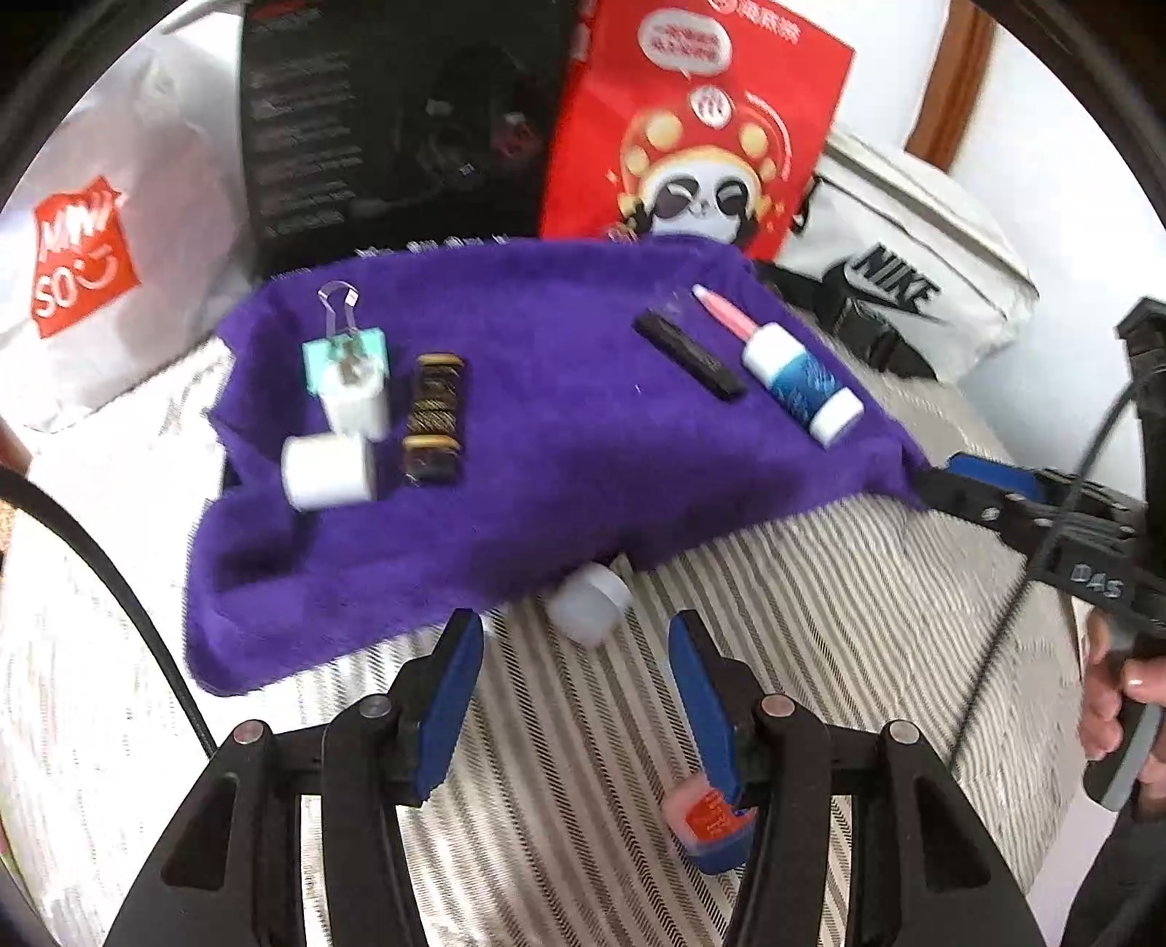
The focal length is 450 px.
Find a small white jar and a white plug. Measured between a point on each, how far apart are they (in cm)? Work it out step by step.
Small white jar: at (591, 602), depth ≈ 14.3 cm
White plug: at (358, 407), depth ≈ 16.4 cm
Offset across the image ≈ 11.7 cm
Depth offset = 16.4 - 14.3 = 2.1 cm
Straight-line distance = sqrt(offset across the image^2 + depth offset^2) = sqrt(11.7^2 + 2.1^2) = 11.9 cm
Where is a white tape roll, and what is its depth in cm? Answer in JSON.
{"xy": [328, 470], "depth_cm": 14.4}
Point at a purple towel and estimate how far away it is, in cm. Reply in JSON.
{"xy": [553, 466], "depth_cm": 19.3}
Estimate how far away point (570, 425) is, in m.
0.208
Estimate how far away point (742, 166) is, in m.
0.258
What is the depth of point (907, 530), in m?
0.217
